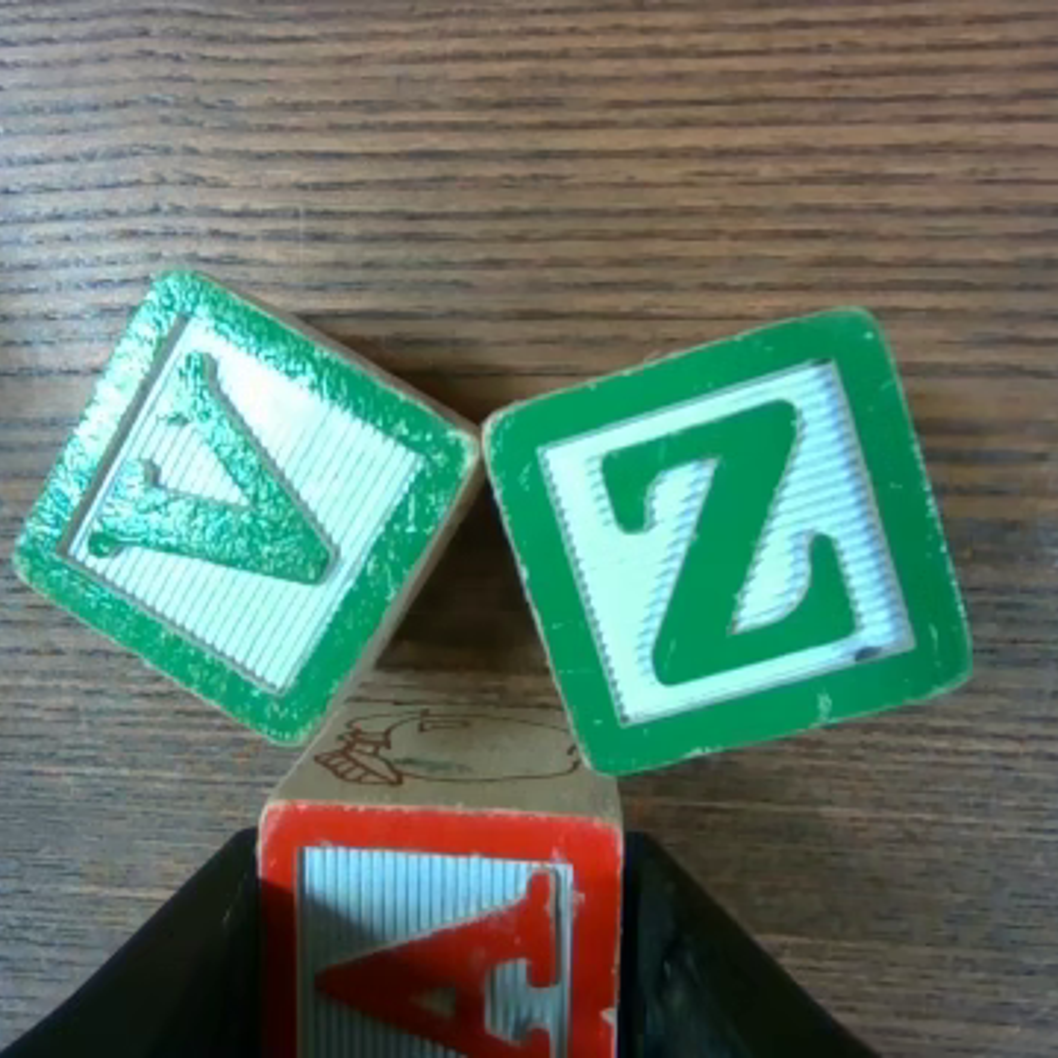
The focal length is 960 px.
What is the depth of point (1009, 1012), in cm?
10.4
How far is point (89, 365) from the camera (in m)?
0.110
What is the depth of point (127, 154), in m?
0.107
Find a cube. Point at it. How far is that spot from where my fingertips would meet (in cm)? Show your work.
Where the fingertips would meet: at (444, 875), depth ≈ 9.5 cm
Cube: at (712, 489), depth ≈ 7.2 cm
Forward = object depth - fingertip depth = 7.2 - 9.5 = -2.3 cm
Right of the fingertips ≈ 2.0 cm
Down from the fingertips ≈ -3.8 cm
Total distance = sqrt(forward^2 + right^2 + down^2) = sqrt((-2.3)^2 + 2.0^2 + (-3.8)^2) = 4.9 cm
